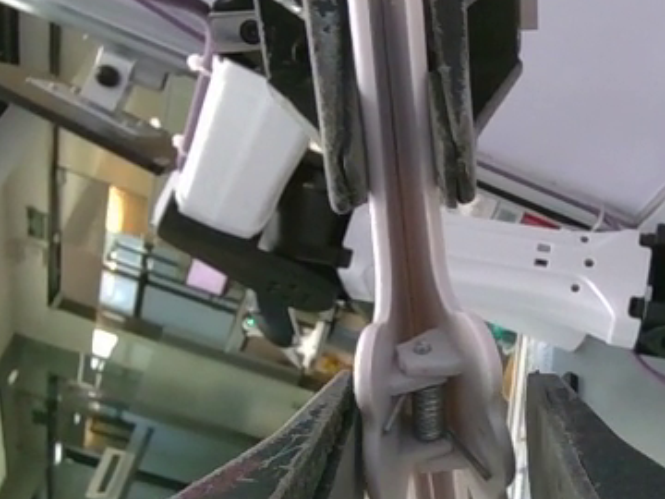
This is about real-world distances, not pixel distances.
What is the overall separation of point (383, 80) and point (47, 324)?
16.695ft

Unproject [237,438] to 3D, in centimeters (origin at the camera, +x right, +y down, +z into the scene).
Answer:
(-54.6, 113.1, 490.3)

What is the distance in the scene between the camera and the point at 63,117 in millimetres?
743

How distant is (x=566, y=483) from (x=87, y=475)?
17.711ft

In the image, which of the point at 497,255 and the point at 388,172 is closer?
the point at 388,172

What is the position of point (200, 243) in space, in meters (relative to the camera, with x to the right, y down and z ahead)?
(-0.080, -0.004, 0.524)

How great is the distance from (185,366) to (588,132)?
4.27 metres

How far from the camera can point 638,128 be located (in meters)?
0.78

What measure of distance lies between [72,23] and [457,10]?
757 millimetres

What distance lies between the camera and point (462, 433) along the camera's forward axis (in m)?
0.13

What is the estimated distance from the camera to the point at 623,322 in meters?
0.47

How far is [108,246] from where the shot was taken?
468.6 centimetres

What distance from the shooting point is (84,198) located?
15.037 feet

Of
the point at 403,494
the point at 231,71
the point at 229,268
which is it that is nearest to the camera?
the point at 403,494

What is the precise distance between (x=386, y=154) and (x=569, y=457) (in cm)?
5.3

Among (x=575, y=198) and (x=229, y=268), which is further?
(x=575, y=198)

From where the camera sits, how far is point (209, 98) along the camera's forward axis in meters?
0.42

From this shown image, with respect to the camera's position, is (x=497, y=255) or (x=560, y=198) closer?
(x=497, y=255)

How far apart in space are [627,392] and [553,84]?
0.31 m

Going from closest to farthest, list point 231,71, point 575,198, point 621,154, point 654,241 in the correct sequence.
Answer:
point 231,71, point 654,241, point 621,154, point 575,198

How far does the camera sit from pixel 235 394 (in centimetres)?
483.4

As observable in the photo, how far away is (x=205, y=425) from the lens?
4915 mm

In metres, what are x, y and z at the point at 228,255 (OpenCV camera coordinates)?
(-0.064, 0.004, 0.529)
